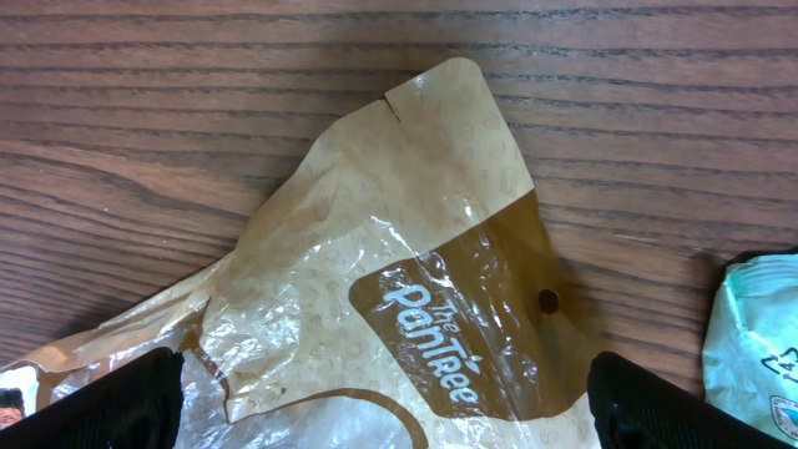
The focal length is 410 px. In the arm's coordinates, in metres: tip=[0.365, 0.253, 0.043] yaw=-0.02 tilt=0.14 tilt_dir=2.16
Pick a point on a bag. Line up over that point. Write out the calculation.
Bag: at (754, 337)
Going straight down, the gripper lands at: (407, 280)
Error right in the image ≈ 0.097 m
Error up in the image ≈ -0.001 m
Image right, in the arm's axes = (cos(yaw), sin(yaw)) = (cos(-0.02), sin(-0.02)) = (1.000, -0.020)
Image up, in the arm's axes = (-sin(yaw), cos(yaw)) = (0.020, 1.000)
Move = error right * image right + error up * image up = 0.097 * (1.000, -0.020) + (-0.001) * (0.020, 1.000) = (0.097, -0.003) m
New position = tip + move = (0.365, 0.253) + (0.097, -0.003) = (0.462, 0.250) m
Distance to move = sqrt(0.097^2 + (-0.003)^2) = 0.097 m
Lined up already (within 0.02 m)? 0.097 >= 0.02, so no
